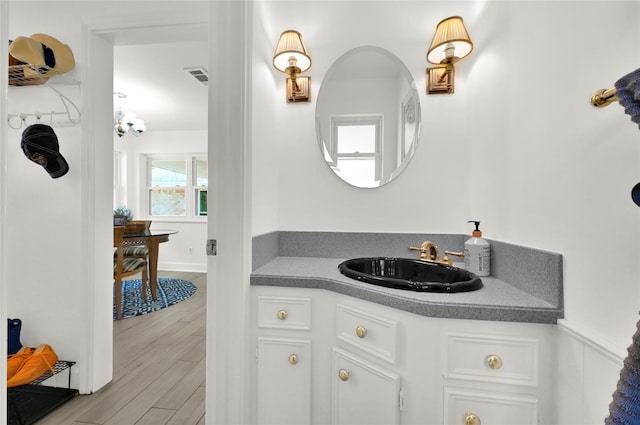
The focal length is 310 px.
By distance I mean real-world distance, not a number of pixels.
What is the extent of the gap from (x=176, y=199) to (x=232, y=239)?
15.9 ft

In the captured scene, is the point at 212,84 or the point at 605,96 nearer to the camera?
the point at 605,96

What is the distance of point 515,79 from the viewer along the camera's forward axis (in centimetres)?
122

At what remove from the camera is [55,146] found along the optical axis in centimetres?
170

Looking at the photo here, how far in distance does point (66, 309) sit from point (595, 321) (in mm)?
2465

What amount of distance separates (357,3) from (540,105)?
118cm

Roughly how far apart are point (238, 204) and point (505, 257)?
43.7 inches

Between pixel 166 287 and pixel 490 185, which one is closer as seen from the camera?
pixel 490 185

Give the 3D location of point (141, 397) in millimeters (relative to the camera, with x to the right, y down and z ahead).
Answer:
(-1030, 1067, 1776)

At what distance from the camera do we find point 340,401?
4.03ft

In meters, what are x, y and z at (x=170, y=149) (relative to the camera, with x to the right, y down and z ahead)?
(-2.64, -1.11, 5.43)

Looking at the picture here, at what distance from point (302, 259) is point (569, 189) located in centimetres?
120

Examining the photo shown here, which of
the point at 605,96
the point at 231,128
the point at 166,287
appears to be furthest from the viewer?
the point at 166,287

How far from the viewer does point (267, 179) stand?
5.34ft

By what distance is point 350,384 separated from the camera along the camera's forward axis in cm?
120

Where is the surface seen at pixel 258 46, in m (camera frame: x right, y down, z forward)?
(-0.29, -0.78, 1.45)

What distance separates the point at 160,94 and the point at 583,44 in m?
4.06

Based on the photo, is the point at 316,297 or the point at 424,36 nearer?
the point at 316,297

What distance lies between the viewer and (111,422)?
1.56m

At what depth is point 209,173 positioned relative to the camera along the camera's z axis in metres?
1.29

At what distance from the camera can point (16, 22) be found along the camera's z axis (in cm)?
182

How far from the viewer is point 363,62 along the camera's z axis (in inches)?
69.2

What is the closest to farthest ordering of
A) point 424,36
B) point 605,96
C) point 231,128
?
point 605,96
point 231,128
point 424,36
